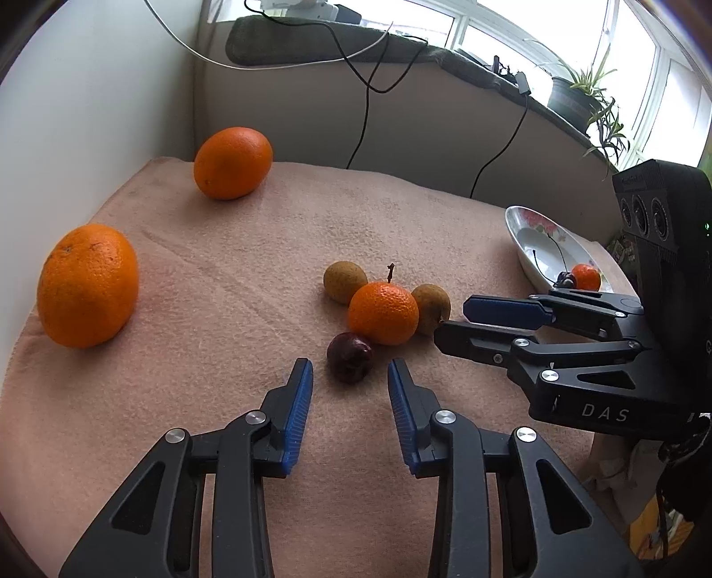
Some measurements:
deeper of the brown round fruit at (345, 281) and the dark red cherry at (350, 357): the brown round fruit
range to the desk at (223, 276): 15.5 cm
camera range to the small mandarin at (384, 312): 13.1 cm
